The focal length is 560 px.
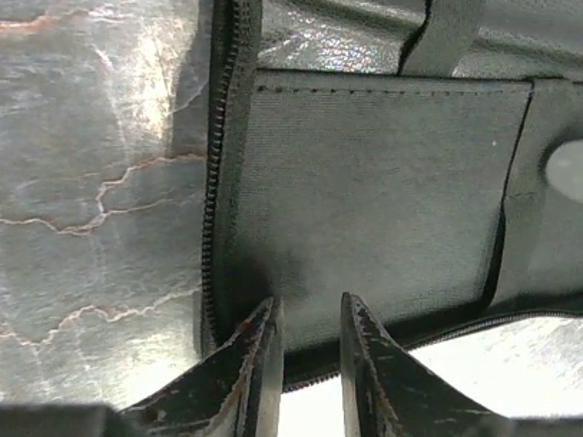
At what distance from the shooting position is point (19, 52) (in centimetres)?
10.7

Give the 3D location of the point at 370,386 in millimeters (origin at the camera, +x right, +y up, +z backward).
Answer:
(13, -28, -91)

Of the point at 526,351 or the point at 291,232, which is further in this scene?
the point at 526,351

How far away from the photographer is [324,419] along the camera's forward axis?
0.617ft

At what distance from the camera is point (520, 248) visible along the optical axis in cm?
18.8

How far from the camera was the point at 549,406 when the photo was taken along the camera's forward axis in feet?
0.88

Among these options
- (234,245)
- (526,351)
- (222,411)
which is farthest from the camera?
(526,351)

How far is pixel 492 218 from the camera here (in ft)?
0.58

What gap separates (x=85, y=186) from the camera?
12.2 centimetres

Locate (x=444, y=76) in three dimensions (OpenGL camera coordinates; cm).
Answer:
(4.0, 3.7, -14.6)

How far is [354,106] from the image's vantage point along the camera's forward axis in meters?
0.14

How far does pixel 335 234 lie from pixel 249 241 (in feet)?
0.08

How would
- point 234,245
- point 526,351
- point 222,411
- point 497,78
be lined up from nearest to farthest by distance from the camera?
point 222,411 < point 234,245 < point 497,78 < point 526,351

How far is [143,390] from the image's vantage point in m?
0.15

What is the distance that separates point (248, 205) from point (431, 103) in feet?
0.18

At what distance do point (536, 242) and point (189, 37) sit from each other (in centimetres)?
13.8

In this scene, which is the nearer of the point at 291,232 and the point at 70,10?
the point at 70,10

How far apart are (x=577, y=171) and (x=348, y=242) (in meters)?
0.09

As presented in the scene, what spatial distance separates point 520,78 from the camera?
160 mm

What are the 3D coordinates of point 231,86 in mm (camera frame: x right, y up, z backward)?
(-12, 26, -115)

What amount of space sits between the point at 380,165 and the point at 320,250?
2.7 centimetres

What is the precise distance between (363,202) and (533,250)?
81 mm

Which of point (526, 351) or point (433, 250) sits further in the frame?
point (526, 351)
